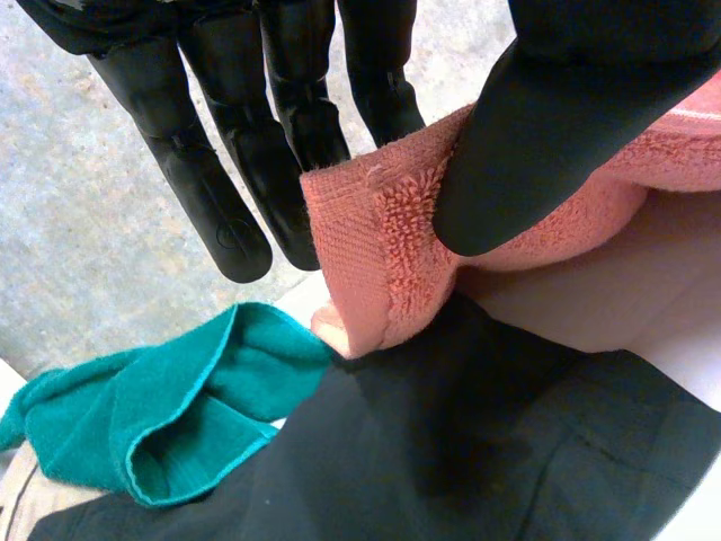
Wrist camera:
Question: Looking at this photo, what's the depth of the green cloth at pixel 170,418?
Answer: 356 millimeters

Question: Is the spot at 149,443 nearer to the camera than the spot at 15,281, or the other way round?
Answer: The spot at 149,443

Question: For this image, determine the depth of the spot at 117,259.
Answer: 647 millimeters

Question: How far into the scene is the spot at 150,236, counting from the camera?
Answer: 657 millimeters

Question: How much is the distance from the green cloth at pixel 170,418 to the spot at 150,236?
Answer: 383 millimeters

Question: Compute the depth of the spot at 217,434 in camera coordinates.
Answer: 375 millimeters

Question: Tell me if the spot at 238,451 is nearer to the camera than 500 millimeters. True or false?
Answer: True

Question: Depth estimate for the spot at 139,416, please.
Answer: 361 millimeters

